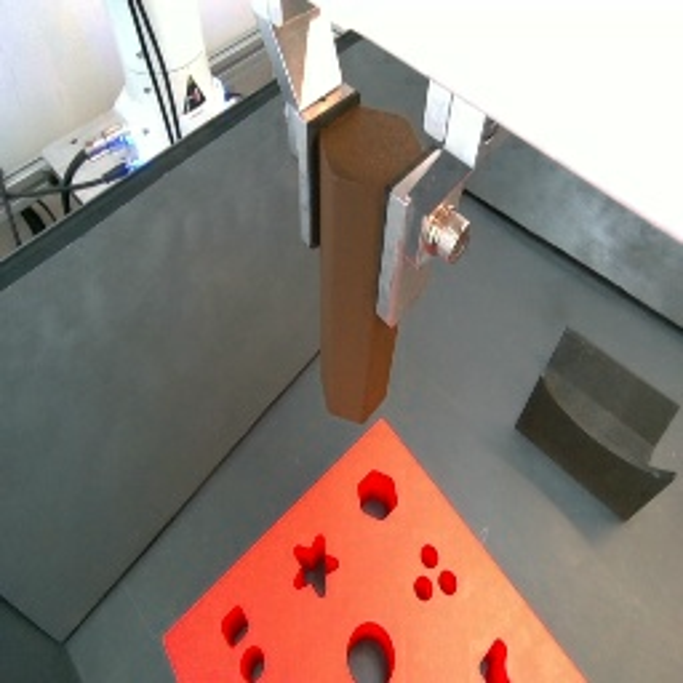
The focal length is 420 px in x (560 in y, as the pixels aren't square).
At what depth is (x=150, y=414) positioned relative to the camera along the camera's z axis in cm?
39.5

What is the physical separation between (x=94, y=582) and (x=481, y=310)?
0.474 m

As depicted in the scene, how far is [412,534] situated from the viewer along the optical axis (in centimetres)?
35.2

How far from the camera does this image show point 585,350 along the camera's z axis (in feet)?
1.516

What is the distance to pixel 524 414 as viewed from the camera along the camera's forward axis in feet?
1.433

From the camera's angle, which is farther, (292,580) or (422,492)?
(422,492)

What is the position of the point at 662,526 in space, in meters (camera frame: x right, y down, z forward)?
(0.320, 0.133, 0.402)

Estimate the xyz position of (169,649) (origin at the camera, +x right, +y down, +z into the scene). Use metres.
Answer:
(-0.124, 0.174, 0.314)

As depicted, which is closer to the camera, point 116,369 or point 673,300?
point 116,369

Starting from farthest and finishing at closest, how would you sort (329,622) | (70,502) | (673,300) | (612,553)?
(673,300)
(612,553)
(70,502)
(329,622)

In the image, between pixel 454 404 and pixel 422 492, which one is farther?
pixel 454 404

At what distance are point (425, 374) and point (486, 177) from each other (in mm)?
274

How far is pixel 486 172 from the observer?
24.15 inches

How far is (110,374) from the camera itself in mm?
376

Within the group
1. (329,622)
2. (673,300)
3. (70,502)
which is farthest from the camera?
(673,300)

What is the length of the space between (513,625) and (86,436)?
373 millimetres

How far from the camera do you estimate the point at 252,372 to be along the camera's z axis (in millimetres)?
451

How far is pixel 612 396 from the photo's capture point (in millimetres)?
451

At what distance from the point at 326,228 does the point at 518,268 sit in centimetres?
50.3

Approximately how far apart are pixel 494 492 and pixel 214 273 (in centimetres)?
33.0

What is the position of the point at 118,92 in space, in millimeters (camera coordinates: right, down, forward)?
(-420, -371, 809)

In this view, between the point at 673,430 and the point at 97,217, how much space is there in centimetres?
60.6

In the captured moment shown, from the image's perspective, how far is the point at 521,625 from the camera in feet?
1.045
